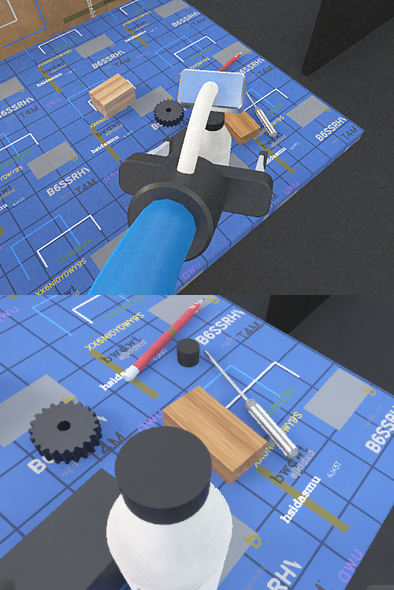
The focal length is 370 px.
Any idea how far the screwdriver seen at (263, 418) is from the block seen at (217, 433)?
50 mm
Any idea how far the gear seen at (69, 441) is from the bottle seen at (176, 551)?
194 mm
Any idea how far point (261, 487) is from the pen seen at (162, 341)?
181 mm
